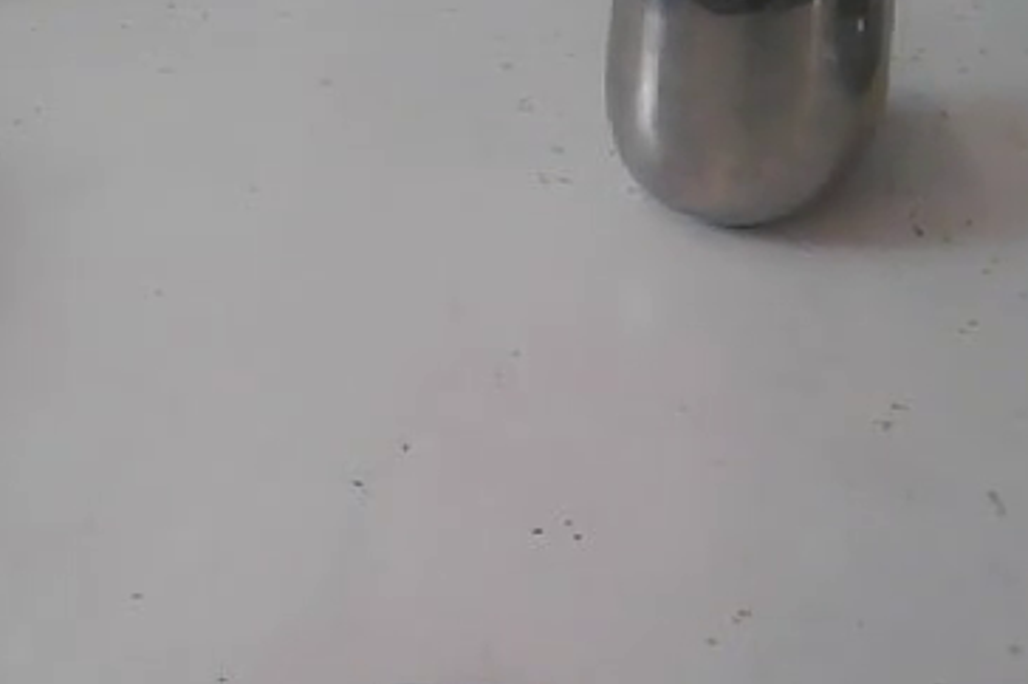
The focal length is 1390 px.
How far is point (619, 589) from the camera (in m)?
0.29
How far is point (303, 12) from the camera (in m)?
0.50
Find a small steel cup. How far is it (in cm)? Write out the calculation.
Pixel: (710, 46)
Endpoints: (610, 34), (888, 57)
Span in the image = √((888 − 610)² + (57 − 34)²) = 279 px
Physical span ≈ 6.9 cm
Depth = focal length × physical span ÷ span in the image = 1390 × 6.9 ÷ 279 = 34.4 cm
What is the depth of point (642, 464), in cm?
31.6
